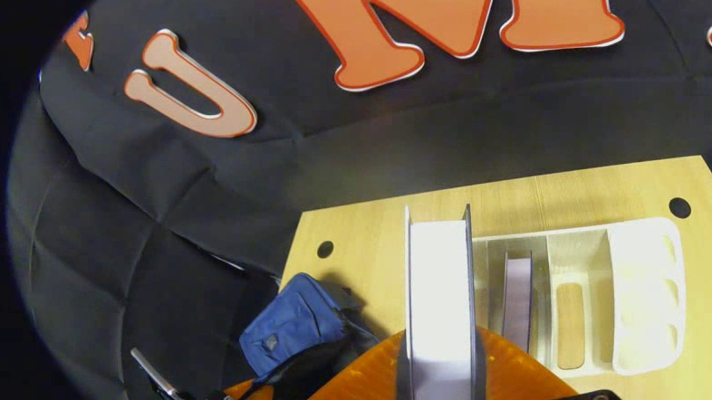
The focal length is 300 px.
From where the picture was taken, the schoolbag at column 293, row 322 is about 54 cm away.
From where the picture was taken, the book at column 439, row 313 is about 12 cm away.
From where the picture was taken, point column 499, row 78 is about 30 cm away.
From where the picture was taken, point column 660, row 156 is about 35 cm away.
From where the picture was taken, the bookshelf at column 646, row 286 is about 20 cm away.
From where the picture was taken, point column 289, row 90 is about 38 cm away.
